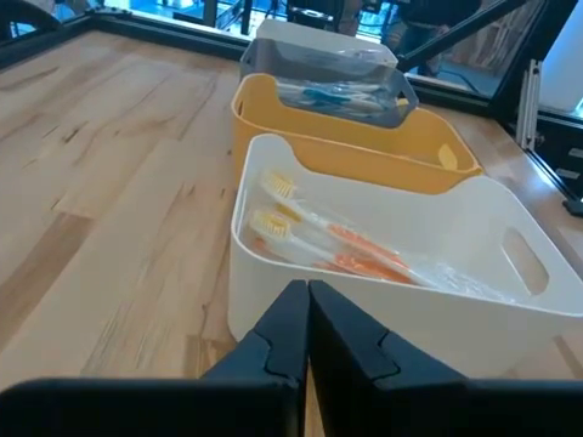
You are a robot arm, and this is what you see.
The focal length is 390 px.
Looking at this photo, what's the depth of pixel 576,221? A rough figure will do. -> Pixel 576,221 sits about 46 centimeters away.
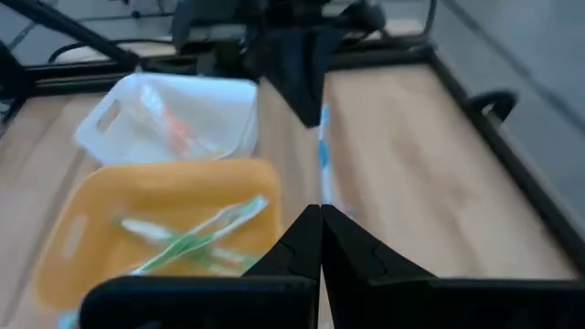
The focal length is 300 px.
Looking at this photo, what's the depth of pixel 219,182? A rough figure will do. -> Pixel 219,182 sits about 33 centimeters away.
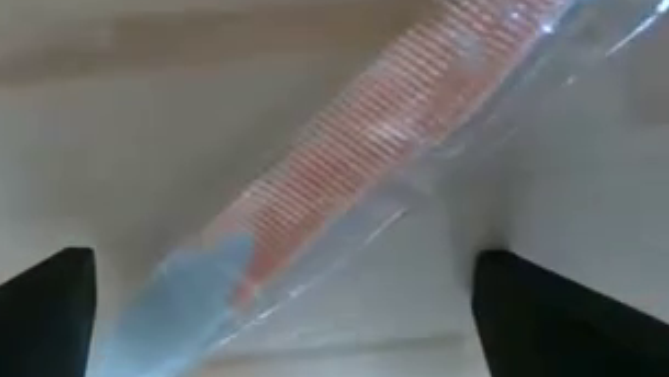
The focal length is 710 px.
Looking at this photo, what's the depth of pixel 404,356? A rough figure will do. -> Pixel 404,356 sits about 12 centimeters away.
